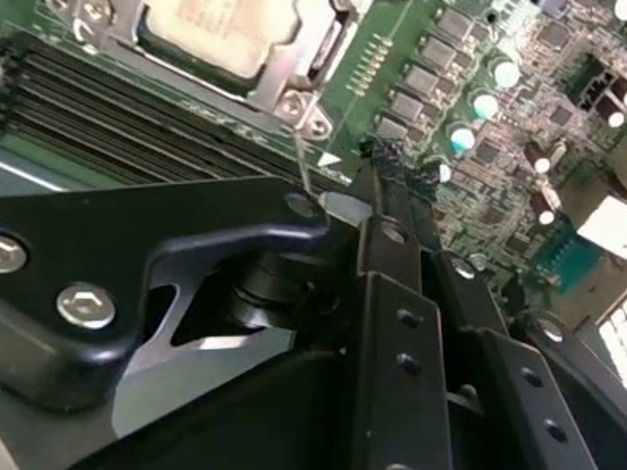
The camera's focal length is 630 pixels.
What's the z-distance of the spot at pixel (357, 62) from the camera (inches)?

It's roughly 8.3in from the lens.

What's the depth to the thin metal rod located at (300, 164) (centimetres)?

Close to 20.9cm.

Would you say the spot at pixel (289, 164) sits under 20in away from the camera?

yes

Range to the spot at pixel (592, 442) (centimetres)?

9.8cm or so.

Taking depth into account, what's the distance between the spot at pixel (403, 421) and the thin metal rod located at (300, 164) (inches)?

They're about 5.7in apart.

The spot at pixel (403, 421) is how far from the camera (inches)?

Roughly 2.8in.

